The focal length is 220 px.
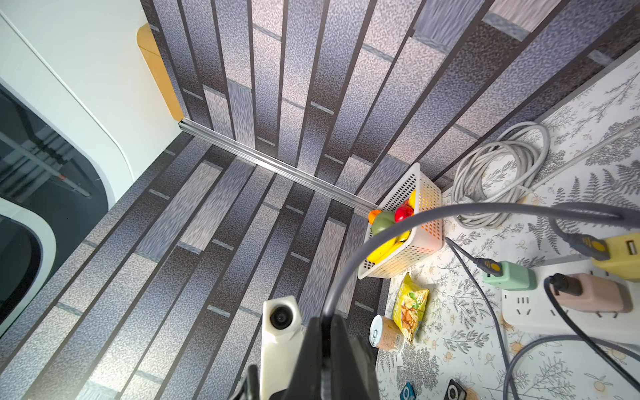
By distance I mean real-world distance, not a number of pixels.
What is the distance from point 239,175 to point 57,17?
140.0 centimetres

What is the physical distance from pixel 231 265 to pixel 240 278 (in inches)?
2.04

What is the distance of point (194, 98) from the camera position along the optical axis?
0.791 metres

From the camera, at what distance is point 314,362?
6.9 cm

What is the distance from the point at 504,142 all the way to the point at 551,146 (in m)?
0.074

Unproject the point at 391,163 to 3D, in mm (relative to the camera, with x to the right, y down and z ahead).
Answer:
(219, -113, 720)

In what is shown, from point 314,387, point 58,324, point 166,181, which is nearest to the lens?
point 314,387

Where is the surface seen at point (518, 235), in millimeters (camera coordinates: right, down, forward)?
(335, 55, 384)

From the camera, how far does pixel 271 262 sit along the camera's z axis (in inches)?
30.30

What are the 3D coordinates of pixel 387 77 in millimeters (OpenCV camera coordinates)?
(148, -266, 512)

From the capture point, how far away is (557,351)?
0.277 m

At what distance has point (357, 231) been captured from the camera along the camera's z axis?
896 millimetres

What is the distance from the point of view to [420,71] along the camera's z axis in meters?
0.479

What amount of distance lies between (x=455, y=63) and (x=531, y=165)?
229mm

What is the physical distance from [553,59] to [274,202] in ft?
2.590

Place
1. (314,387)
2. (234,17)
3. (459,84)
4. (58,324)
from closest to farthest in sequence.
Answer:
(314,387)
(459,84)
(234,17)
(58,324)

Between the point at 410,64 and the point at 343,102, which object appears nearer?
the point at 410,64

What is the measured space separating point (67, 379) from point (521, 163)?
3.608ft

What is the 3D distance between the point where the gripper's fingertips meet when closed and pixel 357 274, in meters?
0.761

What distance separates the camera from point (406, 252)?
579mm

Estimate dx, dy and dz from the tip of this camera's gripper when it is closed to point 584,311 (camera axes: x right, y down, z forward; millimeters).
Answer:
(284, 61, 147)

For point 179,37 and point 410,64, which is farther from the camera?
point 179,37

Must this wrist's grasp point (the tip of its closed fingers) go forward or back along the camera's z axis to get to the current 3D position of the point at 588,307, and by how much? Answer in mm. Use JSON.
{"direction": "forward", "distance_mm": 129}

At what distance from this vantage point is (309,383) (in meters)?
0.062

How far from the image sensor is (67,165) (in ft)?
6.008

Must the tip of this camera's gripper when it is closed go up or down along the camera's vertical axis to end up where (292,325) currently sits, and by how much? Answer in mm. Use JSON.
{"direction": "down", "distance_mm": 61}
